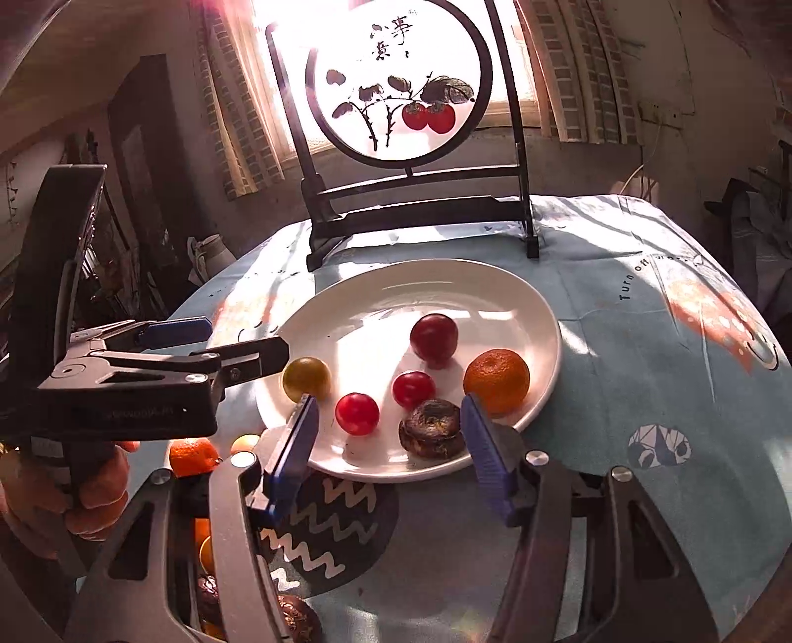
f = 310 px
### How much jaw opening does the red tomato at pixel (356, 411) require?
a. 0.031 meters
b. 0.064 meters
a.

### In terms of distance to the camera, which is greater: the dark brown wrinkled fruit at pixel (430, 432) or the white oval plate?
a. the white oval plate
b. the dark brown wrinkled fruit
a.

